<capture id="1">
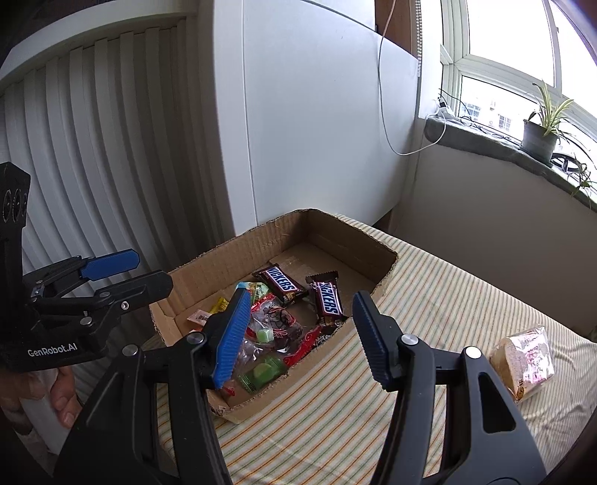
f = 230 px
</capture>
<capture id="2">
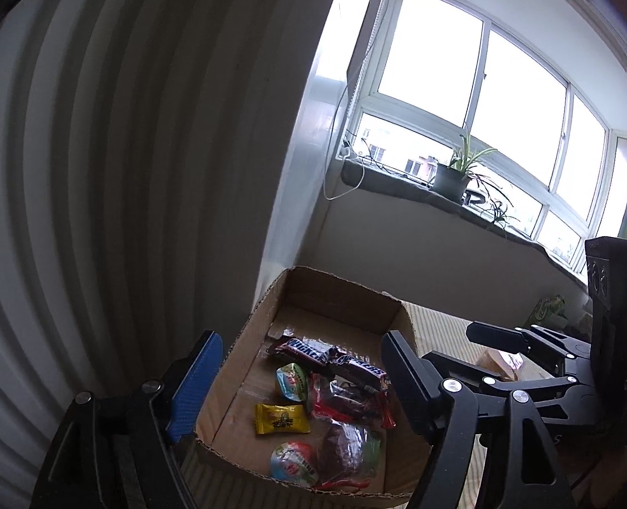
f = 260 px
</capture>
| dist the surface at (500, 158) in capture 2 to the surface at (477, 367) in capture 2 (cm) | 180 |
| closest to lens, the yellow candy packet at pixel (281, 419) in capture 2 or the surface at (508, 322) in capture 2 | yellow candy packet at pixel (281, 419) in capture 2 |
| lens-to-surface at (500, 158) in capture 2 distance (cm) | 130 |
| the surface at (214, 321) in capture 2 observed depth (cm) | 24 |
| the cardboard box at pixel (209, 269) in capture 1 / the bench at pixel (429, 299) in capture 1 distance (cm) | 29 |
